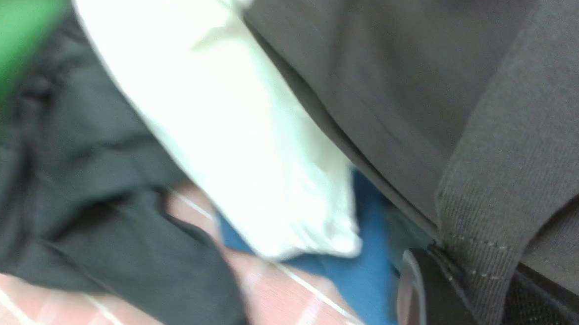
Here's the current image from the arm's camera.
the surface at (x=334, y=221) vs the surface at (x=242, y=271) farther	the surface at (x=242, y=271)
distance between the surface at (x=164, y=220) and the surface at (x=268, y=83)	10 centimetres
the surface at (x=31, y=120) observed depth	27 centimetres
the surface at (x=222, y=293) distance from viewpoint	23 centimetres
